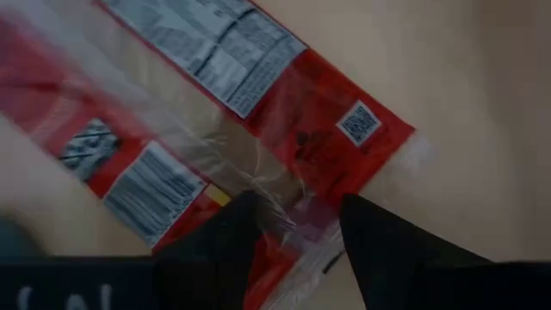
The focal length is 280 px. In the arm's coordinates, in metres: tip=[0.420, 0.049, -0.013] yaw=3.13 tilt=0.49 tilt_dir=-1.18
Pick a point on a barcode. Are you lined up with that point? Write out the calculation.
Barcode: pixel (157, 188)
Going straight down, the gripper lands at: (303, 206)
Gap right in the picture ≈ -0.054 m
Gap up in the picture ≈ 0.007 m
Picture right, in the arm's axes = (cos(yaw), sin(yaw)) = (cos(3.13), sin(3.13)) = (-1.000, 0.012)
Picture up, in the arm's axes = (-sin(yaw), cos(yaw)) = (-0.012, -1.000)
Move = gap right × picture right + gap up × picture up = -0.054 × (-1.000, 0.012) + 0.007 × (-0.012, -1.000) = (0.054, -0.008) m
Goal = tip + move = (0.420, 0.049) + (0.054, -0.008) = (0.474, 0.041) m
Length of the move = √(0.054² + (-0.008)²) = 0.055 m
Lined up (within 0.02 m)? 0.055 ≥ 0.02, so no
